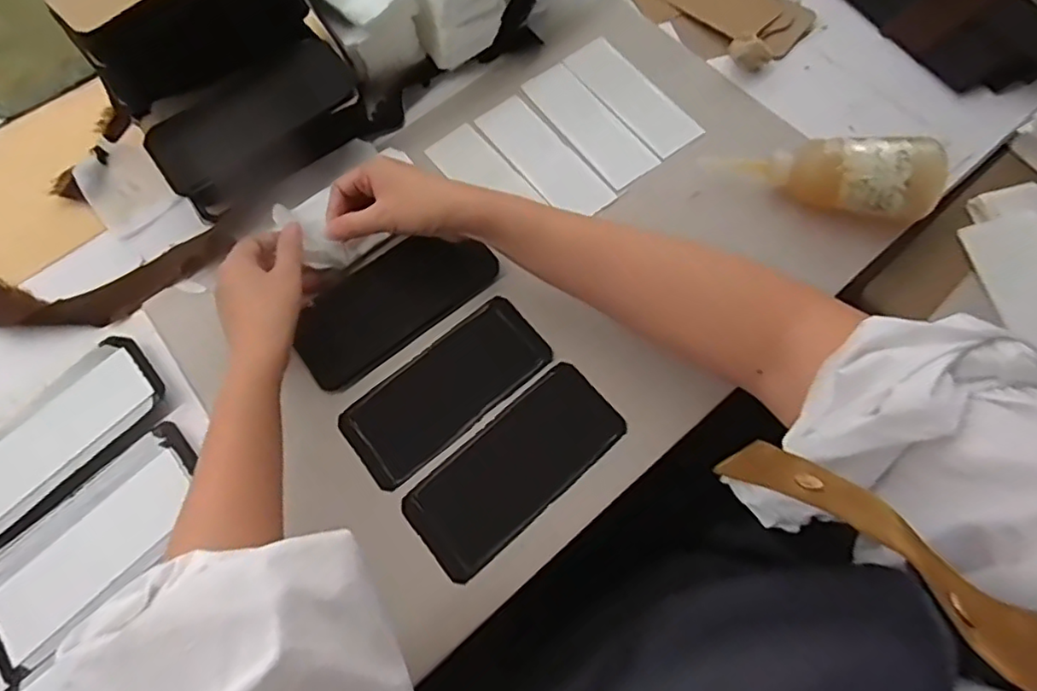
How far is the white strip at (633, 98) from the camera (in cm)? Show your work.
Edges: (582, 48), (685, 145)
Real size ≈ 13.6 cm
Apparent size = √((685 - 582)² + (145 - 48)²) = 141 px
Focal length ≈ 610 px
Depth = focal length · real size / apparent size = 610 · 13.6 / 141 = 58.8 cm
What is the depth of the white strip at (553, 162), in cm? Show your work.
Edges: (493, 108), (597, 212)
Real size ≈ 13.6 cm
Apparent size = √((597 - 493)² + (212 - 108)²) = 147 px
Depth = focal length · real size / apparent size = 610 · 13.6 / 147 = 56.4 cm
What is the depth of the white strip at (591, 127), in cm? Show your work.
Edges: (538, 75), (640, 177)
Real size ≈ 13.6 cm
Apparent size = √((640 - 538)² + (177 - 75)²) = 144 px
Depth = focal length · real size / apparent size = 610 · 13.6 / 144 = 57.6 cm
